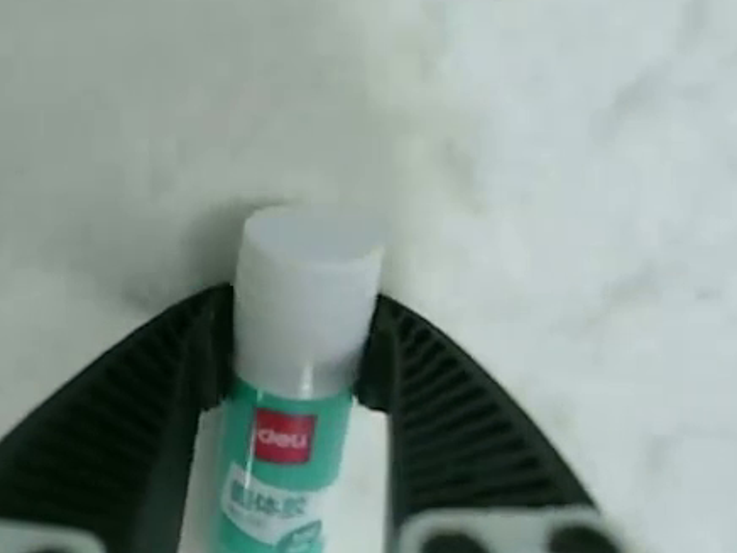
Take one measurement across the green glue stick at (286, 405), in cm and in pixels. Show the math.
Actual size ≈ 1.9 cm
Endpoints: (229, 397), (348, 415)
Apparent size = √((348 − 229)² + (415 − 397)²) = 120 px
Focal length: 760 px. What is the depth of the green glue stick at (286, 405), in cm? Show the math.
Distance = focal length × actual size ÷ apparent size = 760 × 1.9 ÷ 120 = 12.0 cm
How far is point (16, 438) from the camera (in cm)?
9.3
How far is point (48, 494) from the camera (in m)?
0.09
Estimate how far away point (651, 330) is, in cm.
14.4
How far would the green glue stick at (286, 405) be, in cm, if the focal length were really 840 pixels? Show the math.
Distance = focal length × actual size ÷ apparent size = 840 × 1.9 ÷ 120 = 13.3 cm
